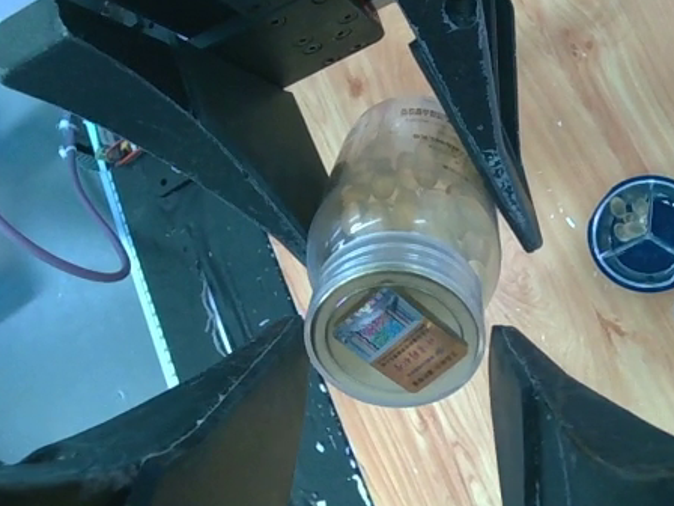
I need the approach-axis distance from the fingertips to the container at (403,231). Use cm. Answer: 1.6
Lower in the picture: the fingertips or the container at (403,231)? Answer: the fingertips
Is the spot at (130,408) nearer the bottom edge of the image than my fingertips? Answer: yes
